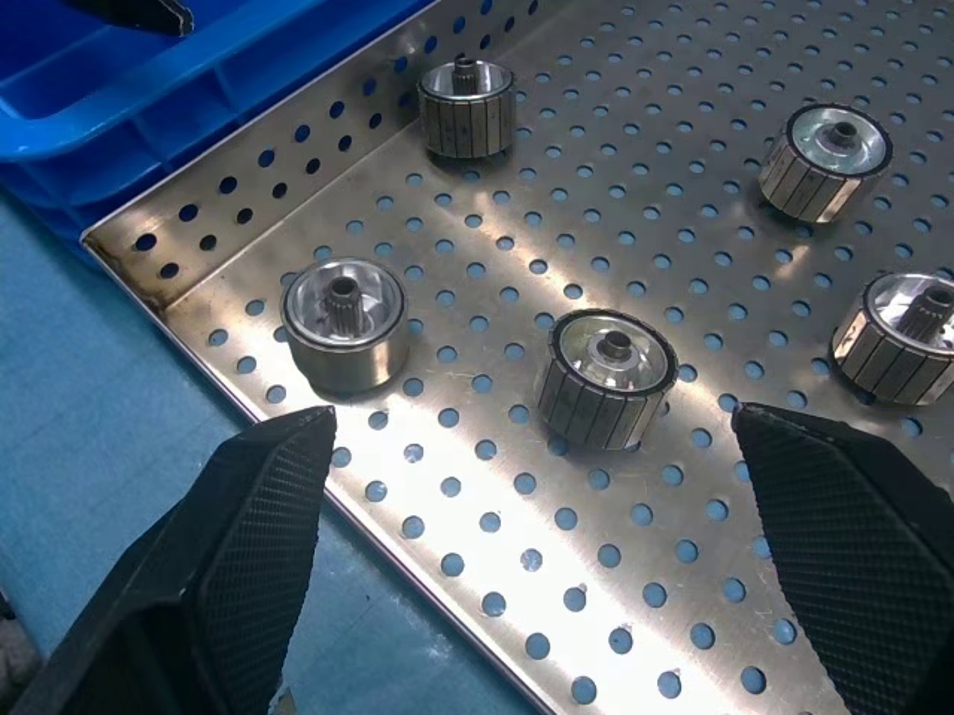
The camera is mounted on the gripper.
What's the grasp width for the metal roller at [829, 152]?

Something like 1.4 inches.

